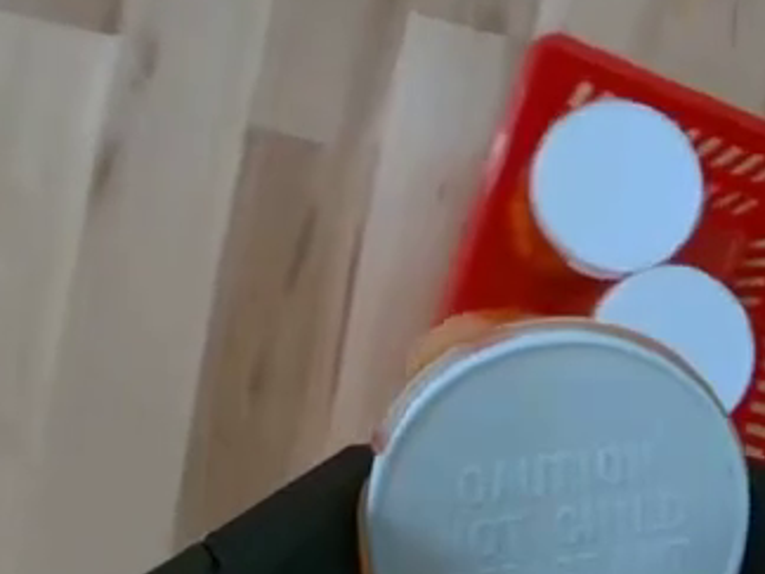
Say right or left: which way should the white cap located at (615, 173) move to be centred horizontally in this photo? left
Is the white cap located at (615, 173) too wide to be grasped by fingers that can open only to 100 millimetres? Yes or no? no
